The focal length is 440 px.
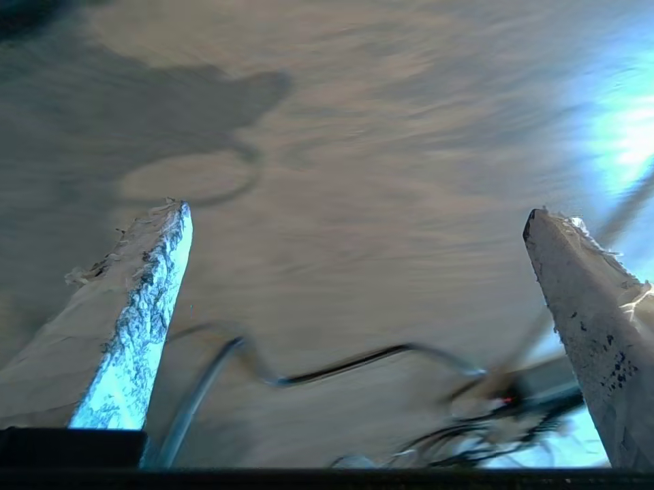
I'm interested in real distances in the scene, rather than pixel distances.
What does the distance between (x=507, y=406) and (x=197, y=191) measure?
0.754 m

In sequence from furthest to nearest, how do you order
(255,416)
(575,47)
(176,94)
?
(255,416)
(575,47)
(176,94)

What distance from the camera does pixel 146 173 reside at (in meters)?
0.283

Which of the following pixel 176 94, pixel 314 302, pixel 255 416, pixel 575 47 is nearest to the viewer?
pixel 176 94

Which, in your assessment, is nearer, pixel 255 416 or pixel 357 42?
pixel 357 42

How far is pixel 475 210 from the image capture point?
43.2 centimetres

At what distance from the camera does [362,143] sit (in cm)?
32.8

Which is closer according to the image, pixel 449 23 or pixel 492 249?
pixel 449 23

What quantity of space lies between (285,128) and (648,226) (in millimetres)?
537

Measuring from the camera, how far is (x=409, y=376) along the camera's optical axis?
64.7 centimetres

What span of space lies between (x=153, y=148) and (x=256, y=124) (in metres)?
0.066

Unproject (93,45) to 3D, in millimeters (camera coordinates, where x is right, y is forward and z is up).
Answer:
(-121, 225, 104)

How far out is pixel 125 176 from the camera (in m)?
0.279

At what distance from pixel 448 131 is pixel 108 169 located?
24.9 cm

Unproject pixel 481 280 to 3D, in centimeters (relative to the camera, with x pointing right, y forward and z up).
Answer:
(18.7, 53.1, -4.3)

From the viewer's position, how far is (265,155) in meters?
0.306

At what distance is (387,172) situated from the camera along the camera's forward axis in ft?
1.168

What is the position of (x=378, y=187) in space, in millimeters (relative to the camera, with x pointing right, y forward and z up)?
(42, 364, 47)

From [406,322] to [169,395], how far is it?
283mm

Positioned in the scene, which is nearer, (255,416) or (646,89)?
(646,89)

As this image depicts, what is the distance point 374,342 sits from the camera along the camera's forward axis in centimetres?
54.2

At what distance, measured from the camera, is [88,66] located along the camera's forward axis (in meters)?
0.230

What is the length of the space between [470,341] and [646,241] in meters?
0.278
